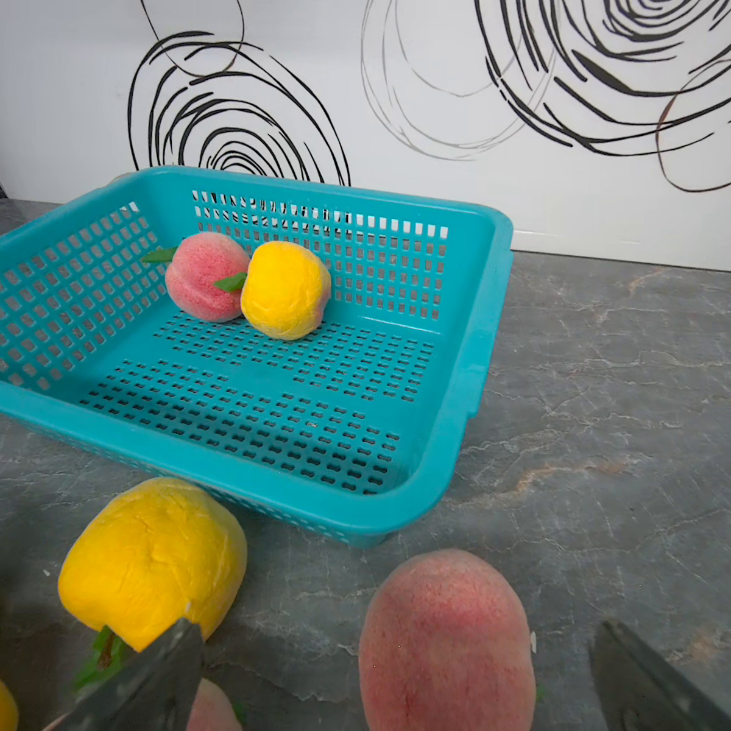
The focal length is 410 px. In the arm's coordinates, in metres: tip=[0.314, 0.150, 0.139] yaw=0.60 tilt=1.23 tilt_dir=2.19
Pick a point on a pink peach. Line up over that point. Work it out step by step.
Pink peach: at (445, 638)
Spot straight below the gripper: (421, 667)
Offset right in the image ≈ 0.009 m
Offset up in the image ≈ 0.008 m
Image right, in the arm's axes = (cos(yaw), sin(yaw)) = (cos(0.60), sin(0.60)) = (0.825, 0.565)
Image up, in the arm's axes = (-sin(yaw), cos(yaw)) = (-0.565, 0.825)
Move = offset right × image right + offset up × image up = 0.009 × (0.825, 0.565) + 0.008 × (-0.565, 0.825) = (0.003, 0.012) m
Target = tip + move = (0.314, 0.150) + (0.003, 0.012) = (0.317, 0.162) m
Distance to move = √(0.003² + 0.012²) = 0.012 m
Lined up already (within 0.02 m)? 0.012 < 0.02, so yes
